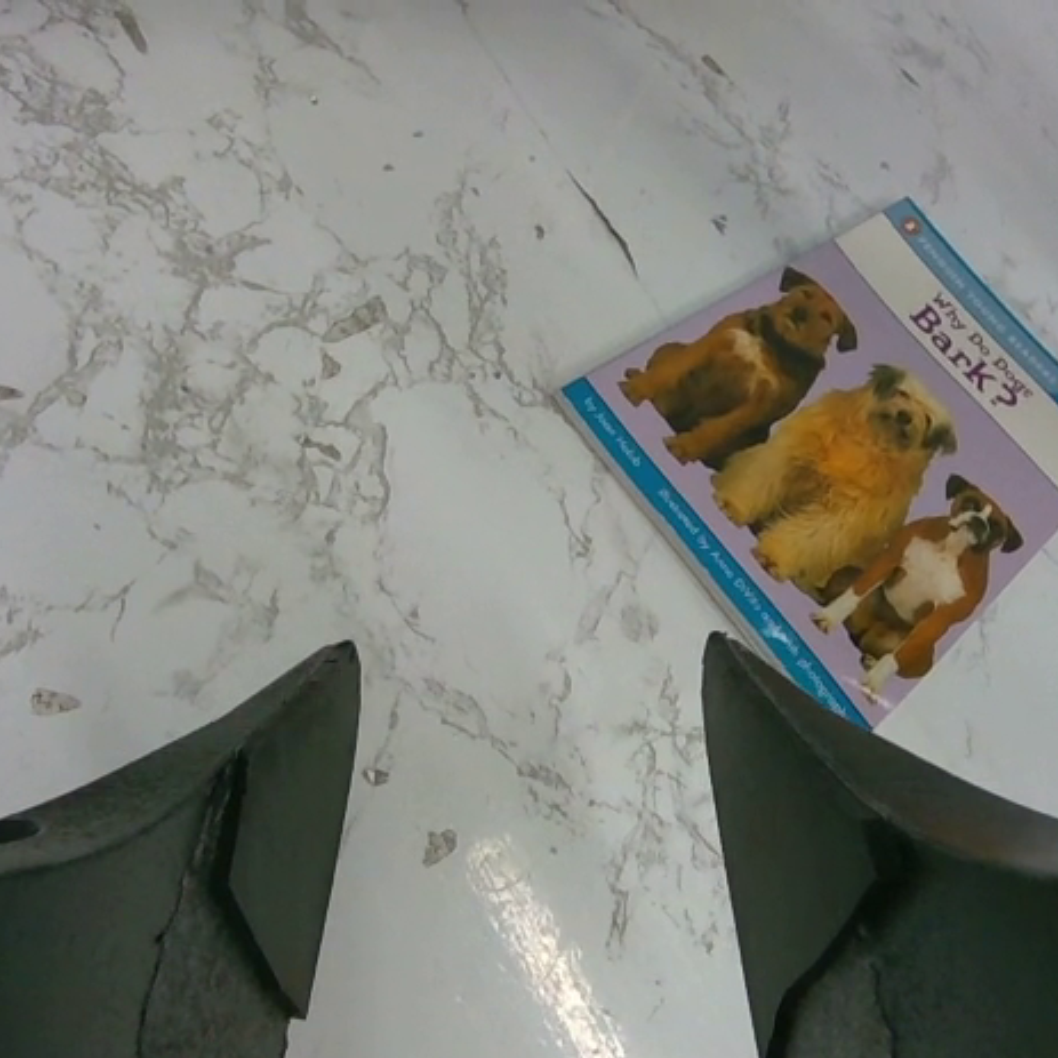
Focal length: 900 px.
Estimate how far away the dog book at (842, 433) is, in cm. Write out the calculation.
Physical size: about 15.1 cm
Opposite edges: (721, 302), (994, 597)
Apparent size = sqrt((994 - 721)^2 + (597 - 302)^2) = 402 px
Distance from the camera = focal length * physical size / apparent size = 900 * 15.1 / 402 = 33.8 cm
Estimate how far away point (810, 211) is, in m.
0.397
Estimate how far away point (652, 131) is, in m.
0.383
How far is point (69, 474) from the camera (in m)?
0.245
